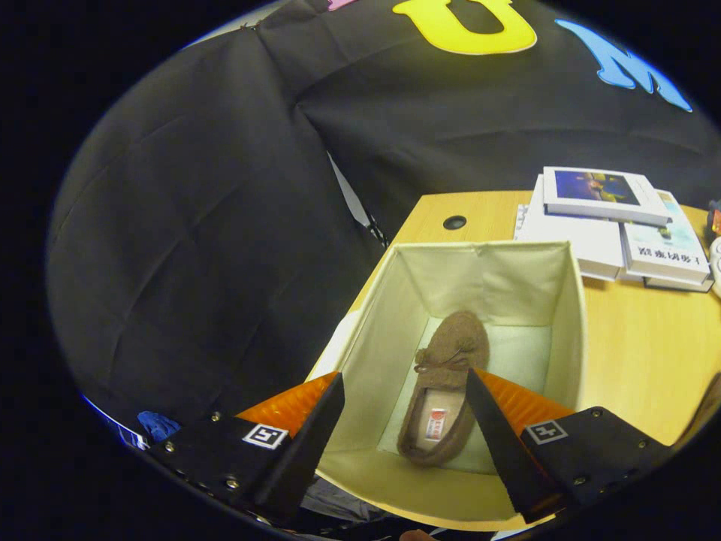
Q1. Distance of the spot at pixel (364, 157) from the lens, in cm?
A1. It's about 73.8 cm away.

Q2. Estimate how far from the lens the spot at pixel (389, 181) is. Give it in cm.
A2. The camera is 77.1 cm from the spot at pixel (389, 181).

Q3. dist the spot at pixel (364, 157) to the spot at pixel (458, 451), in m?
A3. About 0.871 m apart.

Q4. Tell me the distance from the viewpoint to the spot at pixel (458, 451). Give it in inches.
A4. Roughly 7.8 in from the viewpoint.

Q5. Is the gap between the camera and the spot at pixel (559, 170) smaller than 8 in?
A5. No.

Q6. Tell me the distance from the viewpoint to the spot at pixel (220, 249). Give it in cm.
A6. It's about 60.1 cm away.

